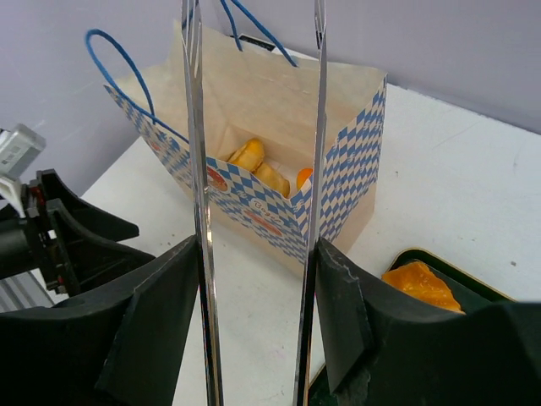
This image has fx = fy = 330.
What advance is still needed to bring the fingertips level with the paper bag at <262, 97>, in m? No need to be exact. Leave out the unit.
0.32
